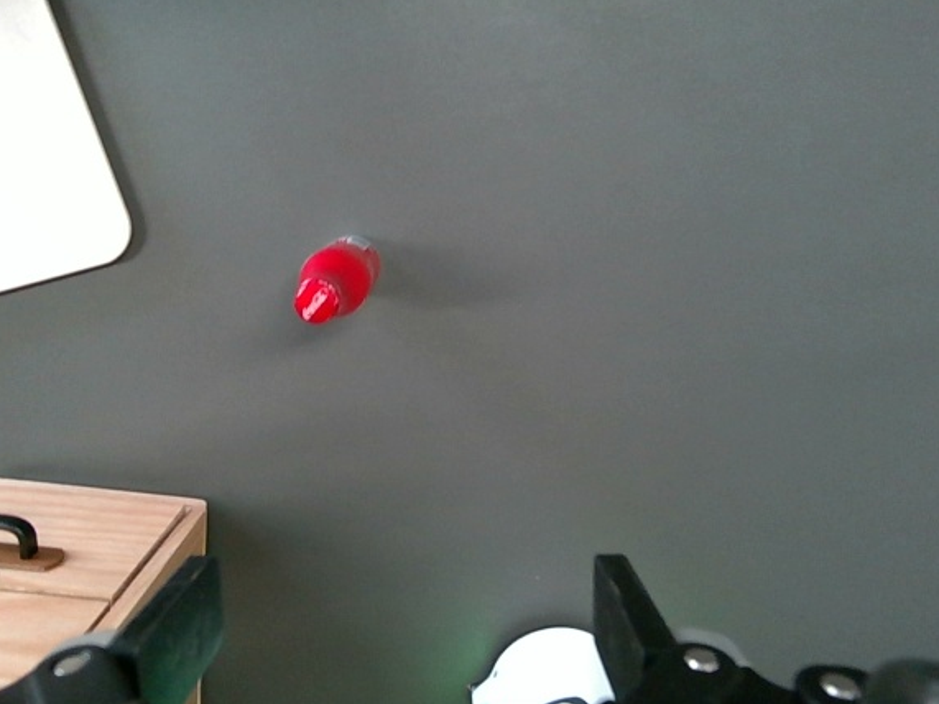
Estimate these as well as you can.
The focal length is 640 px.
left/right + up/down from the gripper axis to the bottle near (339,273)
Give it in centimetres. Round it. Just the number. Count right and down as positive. [-6, -7]
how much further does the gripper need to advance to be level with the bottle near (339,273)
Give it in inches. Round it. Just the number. 12
